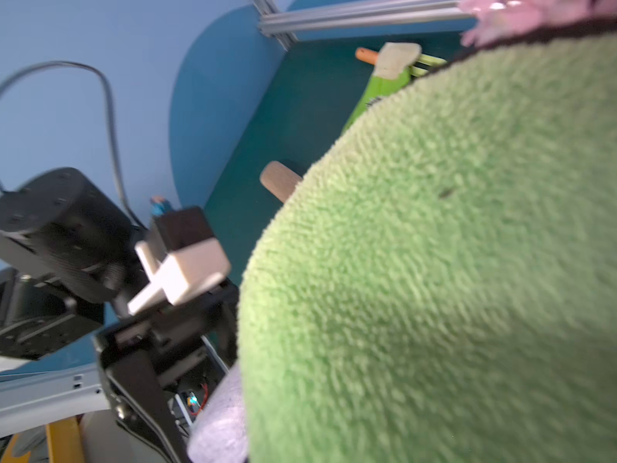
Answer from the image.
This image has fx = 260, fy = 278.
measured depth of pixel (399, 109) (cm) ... 6.3
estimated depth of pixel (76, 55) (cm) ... 49.3
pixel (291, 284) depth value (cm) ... 6.1
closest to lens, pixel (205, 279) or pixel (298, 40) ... pixel (205, 279)
